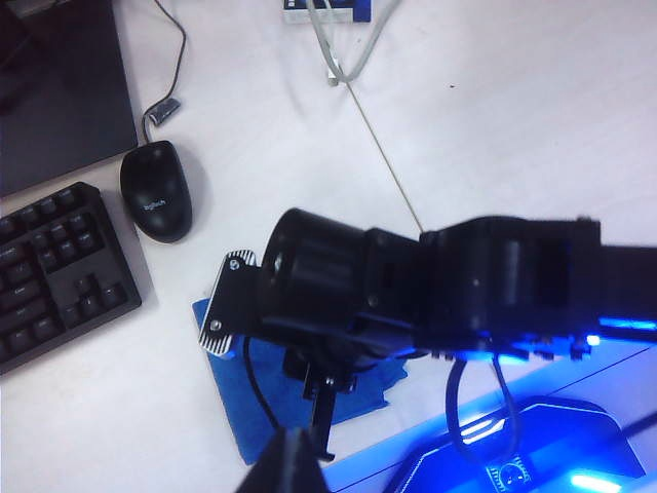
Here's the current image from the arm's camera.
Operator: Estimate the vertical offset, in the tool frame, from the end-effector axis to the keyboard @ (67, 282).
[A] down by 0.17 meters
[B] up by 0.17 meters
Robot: A
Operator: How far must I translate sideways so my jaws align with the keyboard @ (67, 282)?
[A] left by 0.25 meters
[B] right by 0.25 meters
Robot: A
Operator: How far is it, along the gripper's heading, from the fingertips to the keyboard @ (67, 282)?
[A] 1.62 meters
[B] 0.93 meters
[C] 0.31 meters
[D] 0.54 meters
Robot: C
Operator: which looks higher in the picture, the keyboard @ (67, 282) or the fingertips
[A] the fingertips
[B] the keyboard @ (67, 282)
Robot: B
